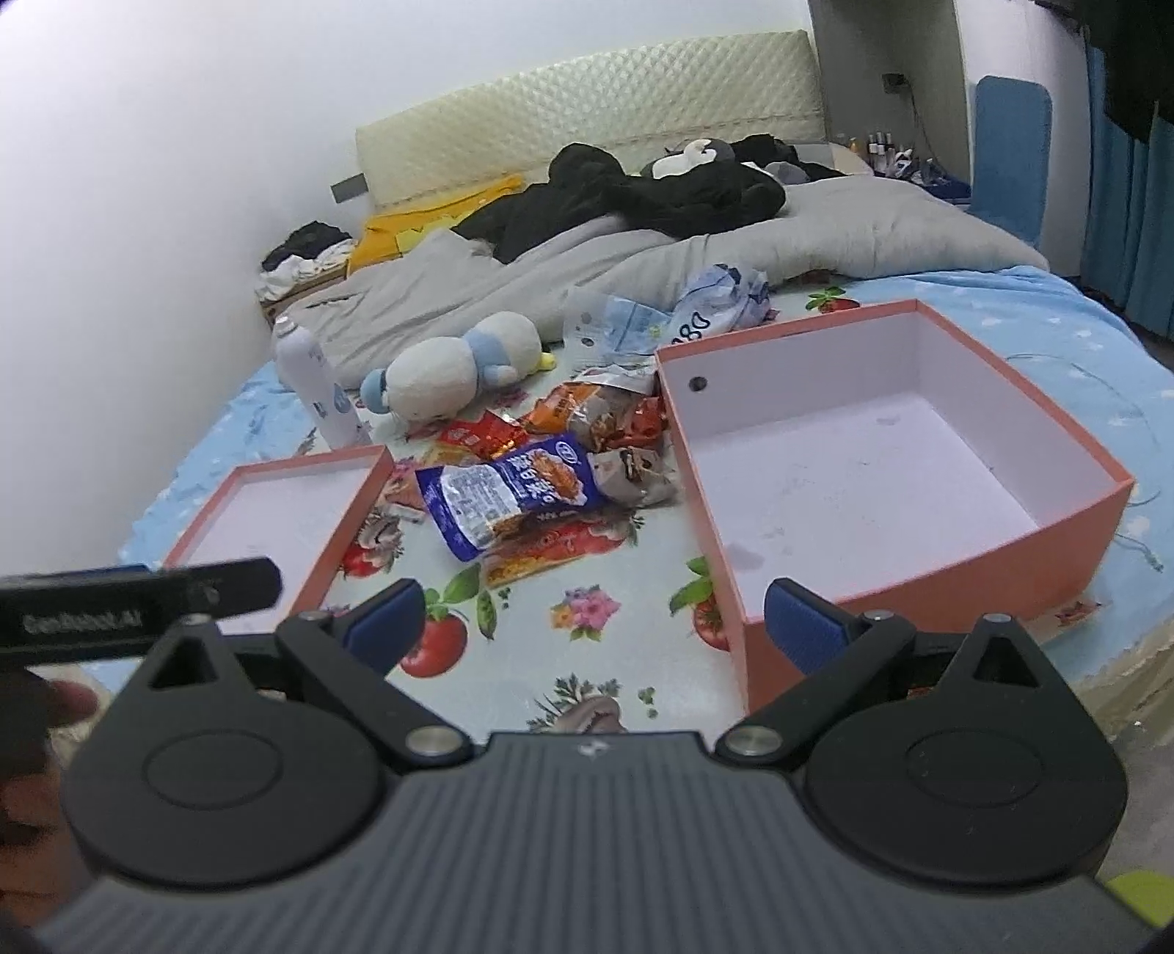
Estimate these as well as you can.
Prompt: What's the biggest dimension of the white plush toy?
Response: 26.2 centimeters

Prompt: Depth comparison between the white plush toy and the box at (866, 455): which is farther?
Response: the white plush toy

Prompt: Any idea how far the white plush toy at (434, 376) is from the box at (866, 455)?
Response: 53.2 centimeters

